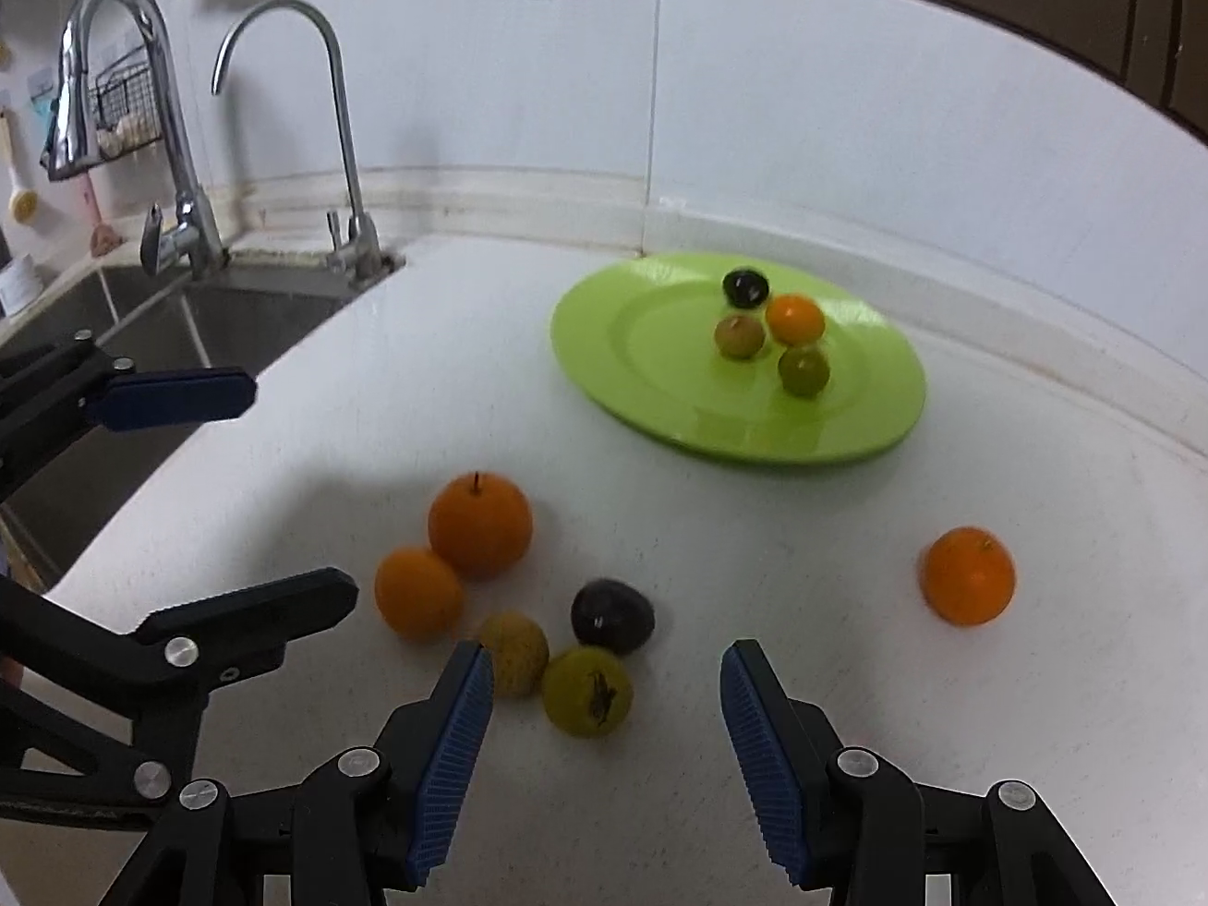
If this photo were printed on thin paper and viewed from the printed side, on which side would the orange fruit at [965, 567] be: left or right? Answer: right
Going sideways from the left border of the picture to the green fruit at [585, 683], would the path cross the metal tap at [206, 255]'s horizontal position? Answer: yes
For someone standing across from the camera and looking straight back at it, is the green fruit at [585, 683] to the right or left of the metal tap at [206, 255]? Answer: left
If the orange fruit at [965, 567] and the metal tap at [206, 255] were lined up directly in front of the lens without changing how far each is from it, which would be at least partly hidden, the orange fruit at [965, 567] or the metal tap at [206, 255]? Answer: the metal tap
